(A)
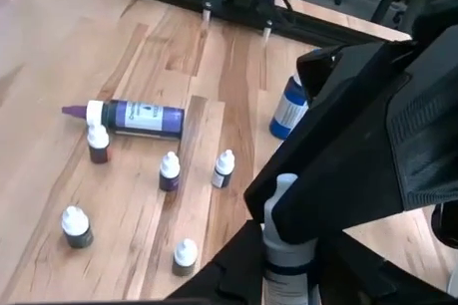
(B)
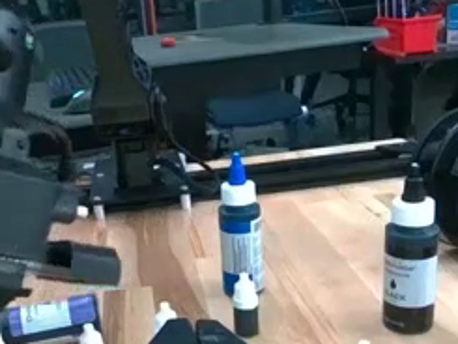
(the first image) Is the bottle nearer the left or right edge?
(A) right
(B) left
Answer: B
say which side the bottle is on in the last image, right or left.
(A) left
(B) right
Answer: B
